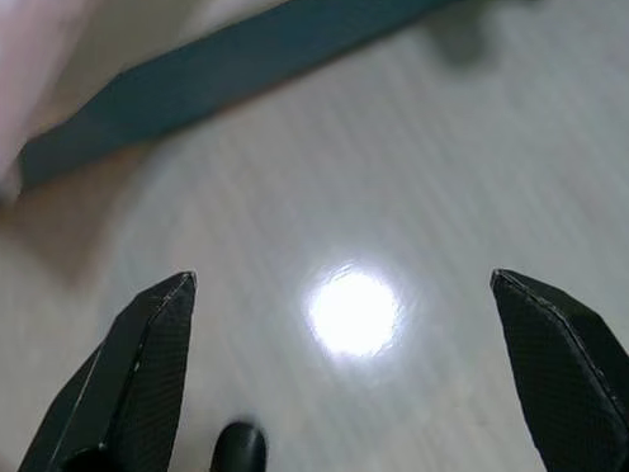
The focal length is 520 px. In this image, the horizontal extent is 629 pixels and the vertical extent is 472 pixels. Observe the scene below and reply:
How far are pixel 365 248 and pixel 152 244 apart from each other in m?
0.304

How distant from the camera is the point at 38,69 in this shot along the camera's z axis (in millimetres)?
325

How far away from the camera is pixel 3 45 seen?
0.307m

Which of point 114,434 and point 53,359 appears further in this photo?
point 53,359

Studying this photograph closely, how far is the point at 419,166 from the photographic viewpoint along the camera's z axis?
76.0cm

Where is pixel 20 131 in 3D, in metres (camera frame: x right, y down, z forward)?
(-0.197, -0.070, 0.337)

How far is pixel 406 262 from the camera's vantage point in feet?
2.373

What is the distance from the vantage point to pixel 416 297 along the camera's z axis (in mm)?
711

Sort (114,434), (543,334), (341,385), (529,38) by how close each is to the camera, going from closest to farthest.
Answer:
(114,434) → (543,334) → (341,385) → (529,38)

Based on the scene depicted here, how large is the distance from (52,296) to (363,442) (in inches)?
18.58

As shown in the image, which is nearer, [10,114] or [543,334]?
[543,334]

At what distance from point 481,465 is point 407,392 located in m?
0.123

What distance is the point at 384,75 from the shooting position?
801mm

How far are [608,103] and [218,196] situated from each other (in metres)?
0.641

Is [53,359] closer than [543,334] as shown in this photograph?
No

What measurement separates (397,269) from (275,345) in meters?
0.197

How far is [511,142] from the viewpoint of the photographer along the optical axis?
0.784m

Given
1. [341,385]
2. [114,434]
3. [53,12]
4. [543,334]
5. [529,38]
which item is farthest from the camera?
[529,38]

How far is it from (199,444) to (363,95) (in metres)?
0.547

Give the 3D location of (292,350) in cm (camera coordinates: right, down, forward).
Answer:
(-2.9, 15.3, 69.2)

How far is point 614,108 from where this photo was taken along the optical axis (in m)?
0.833

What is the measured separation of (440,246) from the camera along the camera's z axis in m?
0.730

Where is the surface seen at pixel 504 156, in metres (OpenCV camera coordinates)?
(0.285, -0.120, 0.775)
